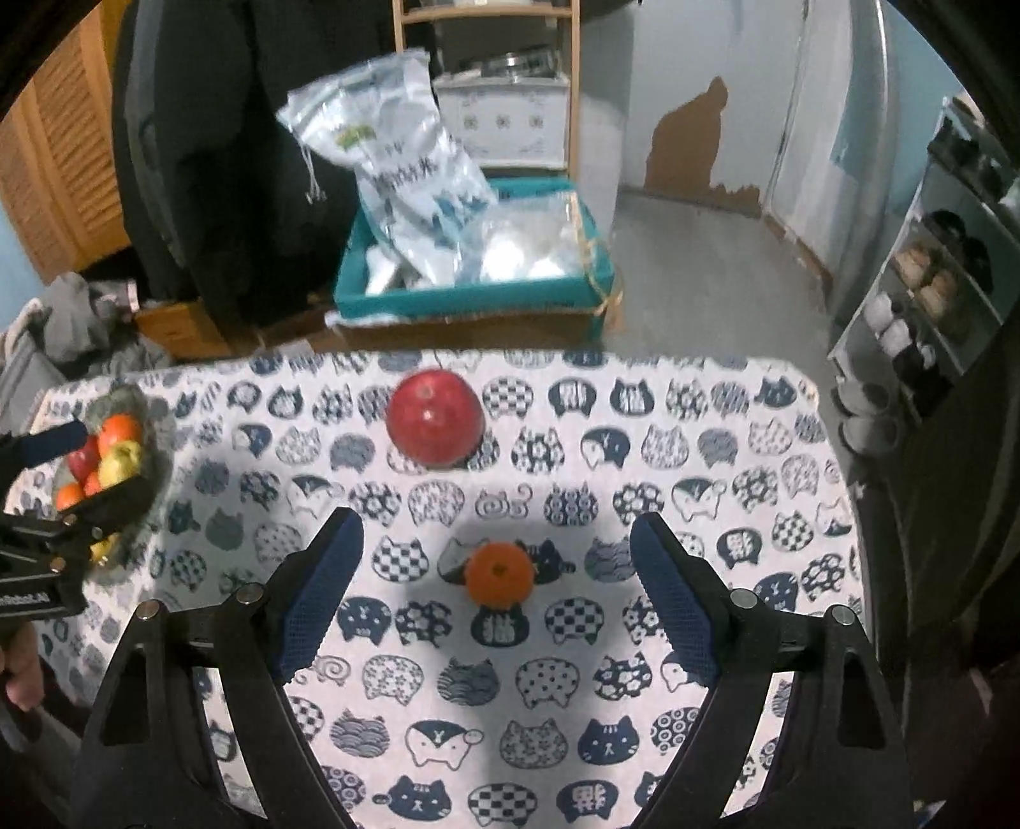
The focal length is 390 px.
(1) in camera coordinates (x right, y down, z forward), what is the position of the apple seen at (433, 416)? use inches.
Solution: (-1.6, 0.1, 10.3)
